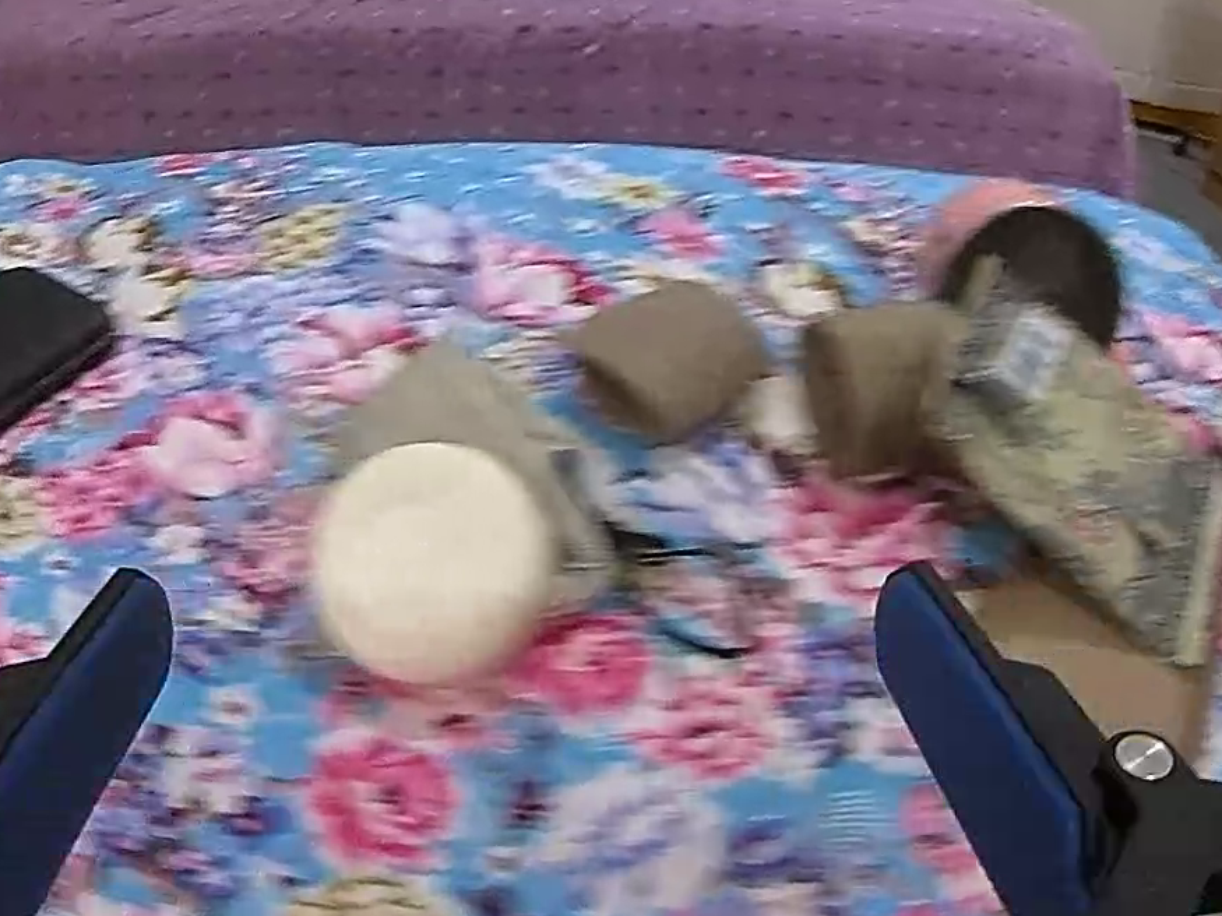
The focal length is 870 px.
Question: What's the depth to the round cream soap bar (metres)? Reply in plain English.
Answer: 0.196 m from the camera.

Question: Would you mind estimating how wide the round cream soap bar is (metres)? Reply in plain English.
Answer: My estimate is 0.058 m.

